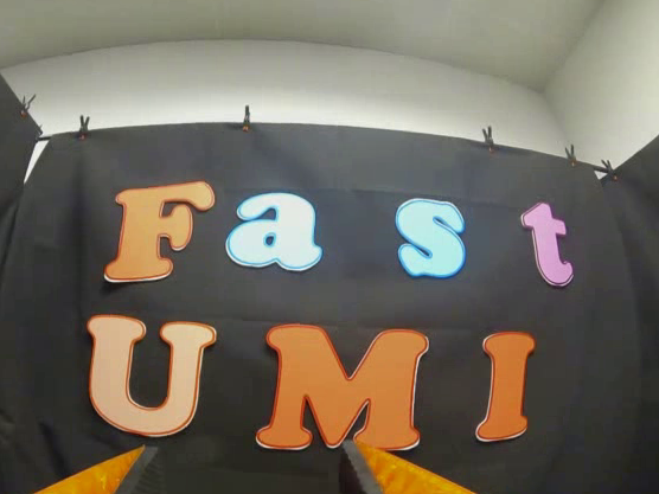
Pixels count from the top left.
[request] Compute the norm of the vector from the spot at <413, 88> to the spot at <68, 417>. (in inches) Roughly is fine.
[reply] Roughly 95 in
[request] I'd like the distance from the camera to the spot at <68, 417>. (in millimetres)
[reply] Roughly 663 mm
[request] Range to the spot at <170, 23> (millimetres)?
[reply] Roughly 1827 mm
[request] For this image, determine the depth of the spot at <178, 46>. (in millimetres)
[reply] Roughly 1976 mm
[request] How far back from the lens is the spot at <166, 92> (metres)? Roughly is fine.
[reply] Roughly 1.86 m
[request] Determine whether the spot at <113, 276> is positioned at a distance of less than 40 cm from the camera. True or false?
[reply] False
